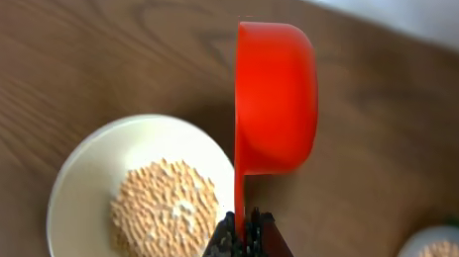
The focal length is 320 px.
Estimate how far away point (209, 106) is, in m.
0.396
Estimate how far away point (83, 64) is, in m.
0.428
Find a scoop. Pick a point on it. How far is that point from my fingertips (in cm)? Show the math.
Where the fingertips would meet: pixel (236, 247), depth ≈ 9.5 cm
Scoop: pixel (276, 75), depth ≈ 10.5 cm
Forward = object depth - fingertip depth = 10.5 - 9.5 = 1.0 cm
Right of the fingertips ≈ 1.3 cm
Down from the fingertips ≈ -5.3 cm
Total distance = sqrt(forward^2 + right^2 + down^2) = sqrt(1.0^2 + 1.3^2 + (-5.3)^2) = 5.5 cm
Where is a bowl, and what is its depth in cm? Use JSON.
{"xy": [139, 139], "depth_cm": 31.0}
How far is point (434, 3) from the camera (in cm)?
34.3
